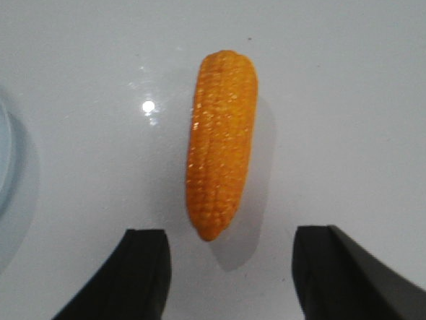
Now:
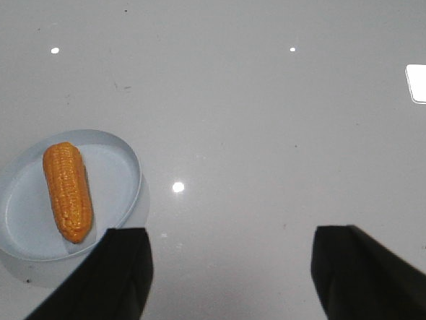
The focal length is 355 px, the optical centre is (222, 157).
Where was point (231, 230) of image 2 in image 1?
[163, 187]
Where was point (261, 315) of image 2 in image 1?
[222, 307]
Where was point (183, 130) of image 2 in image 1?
[70, 43]
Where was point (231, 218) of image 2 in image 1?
[161, 169]
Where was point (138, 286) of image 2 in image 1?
on the gripper
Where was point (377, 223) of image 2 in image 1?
[375, 136]
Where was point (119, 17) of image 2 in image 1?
out of view
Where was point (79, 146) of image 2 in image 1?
out of view
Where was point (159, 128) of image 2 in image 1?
[34, 46]
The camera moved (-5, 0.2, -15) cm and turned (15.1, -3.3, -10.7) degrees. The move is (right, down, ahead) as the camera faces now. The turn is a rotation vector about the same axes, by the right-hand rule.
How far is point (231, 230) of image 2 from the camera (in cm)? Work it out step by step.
Same point in image 1: (163, 187)
Lens distortion: small
Corrected for the turn = (163, 187) rotated by (-15.1, 3.3, 10.7) degrees = (167, 274)
Shift in x = 167 - 231 = -64 px
Pixels from centre = 167 - 222 = -55 px
Depth = (focal length * move right - pixels from centre * move ahead) / shift = (355 * (-5) - (-55) * (-15)) / (-64) = (-1775 - 825) / (-64) = -2600 / (-64) = 40.6 cm
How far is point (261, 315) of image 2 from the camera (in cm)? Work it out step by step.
Same point in image 1: (222, 307)
Lens distortion: small
Corrected for the turn = (222, 307) rotated by (-15.1, 3.3, 10.7) degrees = (202, 432)
Shift in y = 432 - 315 = 117 px
Pixels from centre = 432 - 157 = 275 px
Depth = (focal length * move down - pixels from centre * move ahead) / shift = (355 * 0.2 - 275 * (-15)) / 117 = (71 - (-4125)) / 117 = 4196 / 117 = 35.9 cm
